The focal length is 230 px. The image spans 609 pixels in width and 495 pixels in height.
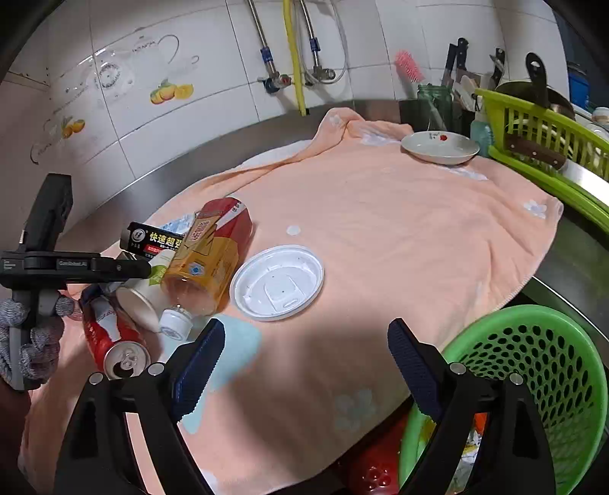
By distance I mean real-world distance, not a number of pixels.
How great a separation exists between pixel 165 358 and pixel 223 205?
0.623 feet

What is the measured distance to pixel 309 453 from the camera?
12.4 centimetres

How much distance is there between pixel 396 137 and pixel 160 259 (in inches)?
22.47

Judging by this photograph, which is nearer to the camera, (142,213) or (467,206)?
(467,206)

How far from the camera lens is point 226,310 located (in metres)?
0.229

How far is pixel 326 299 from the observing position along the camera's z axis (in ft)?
0.702

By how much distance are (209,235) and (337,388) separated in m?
0.190

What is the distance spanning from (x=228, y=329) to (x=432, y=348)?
0.185m

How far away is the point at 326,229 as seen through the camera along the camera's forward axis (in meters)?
0.295

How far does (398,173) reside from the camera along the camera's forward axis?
0.375 m

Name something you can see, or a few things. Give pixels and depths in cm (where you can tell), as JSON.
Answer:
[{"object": "lid", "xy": [278, 281], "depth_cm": 23.5}, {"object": "green perforated basket", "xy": [533, 365]}]

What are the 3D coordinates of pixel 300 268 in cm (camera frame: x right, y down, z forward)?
(-0.4, 1.0, 24.2)

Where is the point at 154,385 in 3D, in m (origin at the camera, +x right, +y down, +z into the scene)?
(-0.051, 0.044, 0.059)

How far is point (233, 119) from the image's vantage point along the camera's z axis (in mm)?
463

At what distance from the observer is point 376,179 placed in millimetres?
372

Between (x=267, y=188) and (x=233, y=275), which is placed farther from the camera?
(x=267, y=188)

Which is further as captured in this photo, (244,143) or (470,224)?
(244,143)

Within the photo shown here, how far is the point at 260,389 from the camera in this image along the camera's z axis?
6.34 inches
